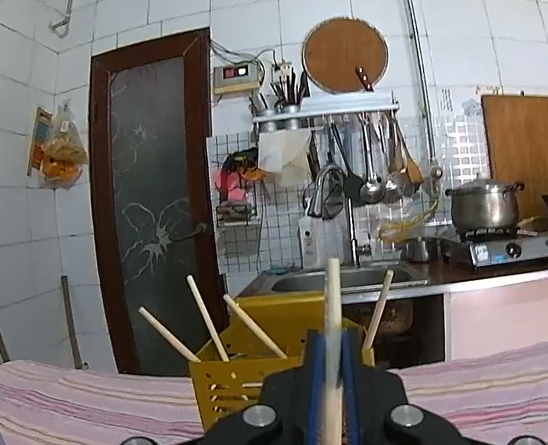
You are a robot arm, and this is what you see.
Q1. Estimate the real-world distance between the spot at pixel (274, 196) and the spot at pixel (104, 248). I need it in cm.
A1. 89

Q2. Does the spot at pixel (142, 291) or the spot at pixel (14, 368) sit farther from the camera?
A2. spot at pixel (142, 291)

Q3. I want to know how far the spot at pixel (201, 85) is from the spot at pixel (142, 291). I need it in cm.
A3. 99

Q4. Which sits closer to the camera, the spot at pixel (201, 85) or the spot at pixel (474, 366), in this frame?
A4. spot at pixel (474, 366)

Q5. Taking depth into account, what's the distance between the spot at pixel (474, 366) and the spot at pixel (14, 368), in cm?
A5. 78

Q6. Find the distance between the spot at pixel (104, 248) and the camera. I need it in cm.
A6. 184

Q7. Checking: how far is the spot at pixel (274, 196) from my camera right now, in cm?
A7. 167

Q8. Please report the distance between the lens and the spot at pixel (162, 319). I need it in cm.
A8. 182

